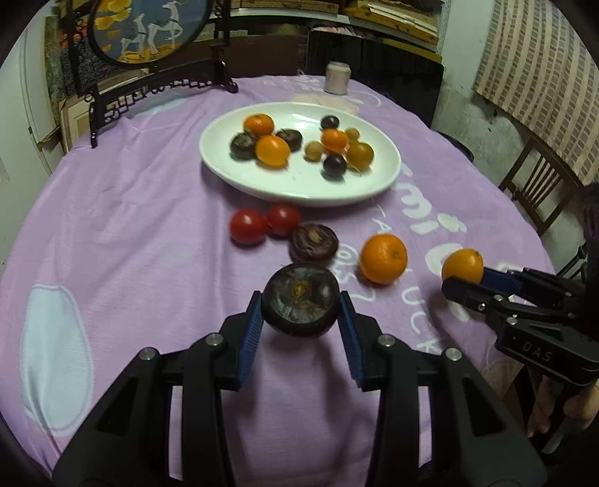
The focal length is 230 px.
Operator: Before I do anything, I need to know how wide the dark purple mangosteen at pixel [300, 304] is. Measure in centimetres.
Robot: ~3.8 cm
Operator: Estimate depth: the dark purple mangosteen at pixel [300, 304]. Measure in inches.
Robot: ~4.3 in
